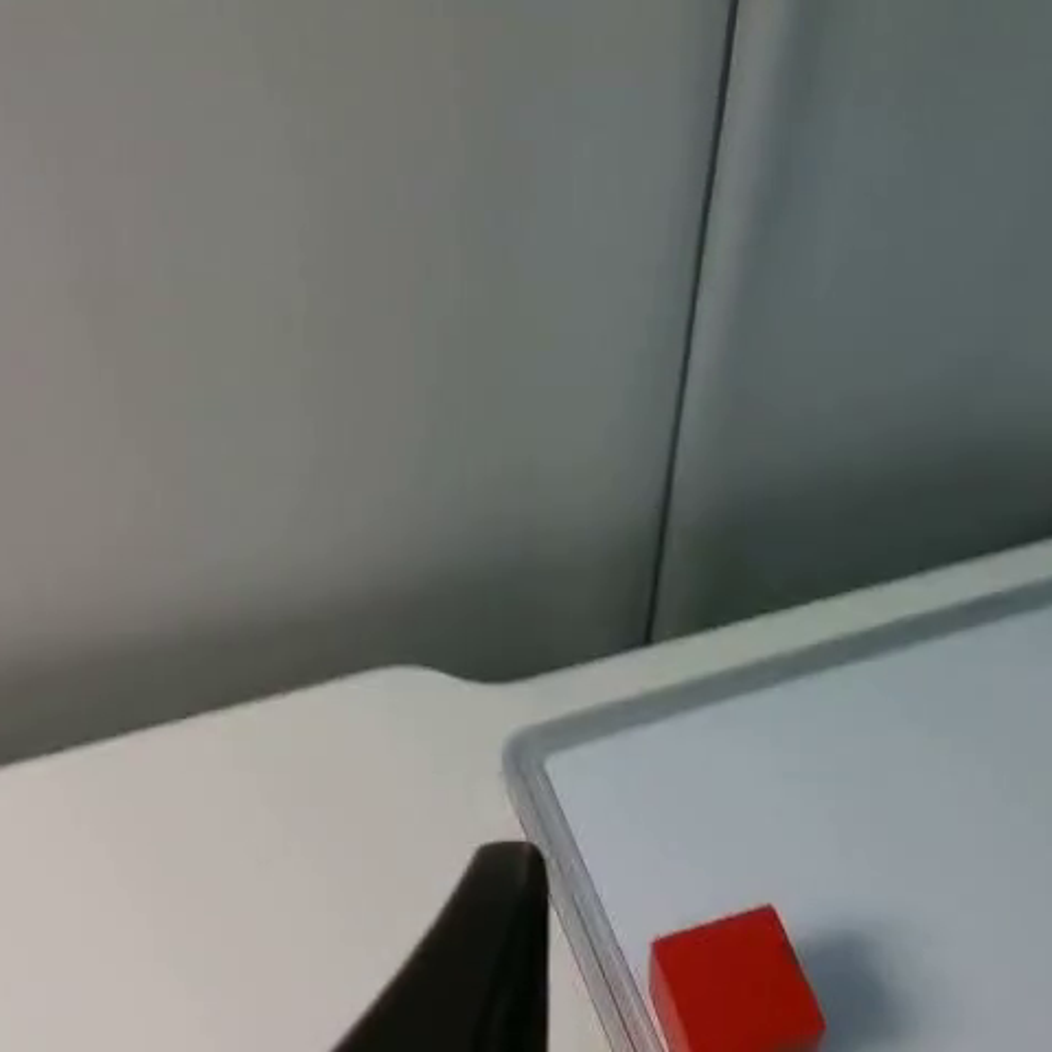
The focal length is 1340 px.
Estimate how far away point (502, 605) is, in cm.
69.9
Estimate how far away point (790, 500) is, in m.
0.714
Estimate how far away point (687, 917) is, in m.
0.559
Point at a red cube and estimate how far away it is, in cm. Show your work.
Location: (737, 989)
Edge pixels: (657, 1017), (802, 973)
Apparent size = √((802 − 657)² + (1017 − 973)²) = 152 px
Real size ≈ 5.8 cm
Distance = focal length × real size / apparent size = 1340 × 5.8 / 152 = 51.1 cm
